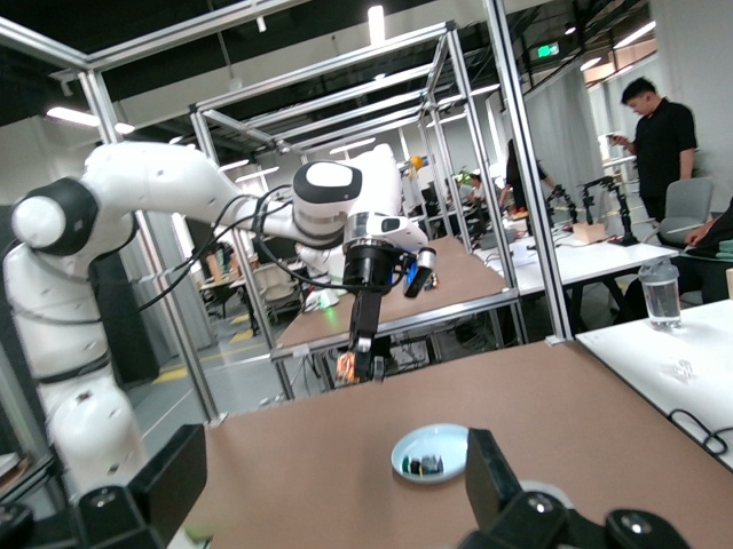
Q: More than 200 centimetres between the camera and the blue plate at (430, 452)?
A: No.
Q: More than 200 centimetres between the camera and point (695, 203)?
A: Yes.
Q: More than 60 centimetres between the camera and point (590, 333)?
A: Yes.
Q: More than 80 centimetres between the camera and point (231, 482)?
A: Yes.
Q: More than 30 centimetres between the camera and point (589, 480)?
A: Yes.
